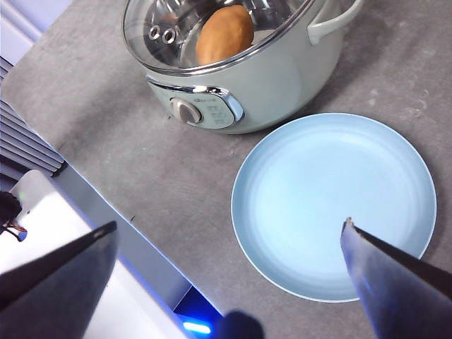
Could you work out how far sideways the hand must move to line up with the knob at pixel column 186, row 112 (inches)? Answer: 2.0 to the left
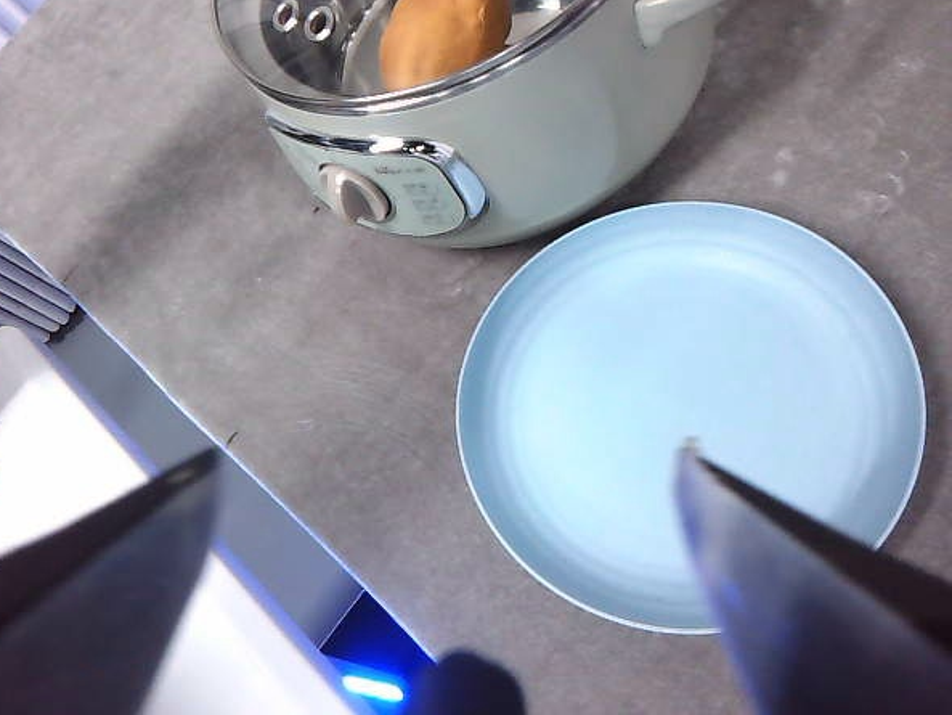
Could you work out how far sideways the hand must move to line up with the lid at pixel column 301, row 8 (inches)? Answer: 3.2 to the left
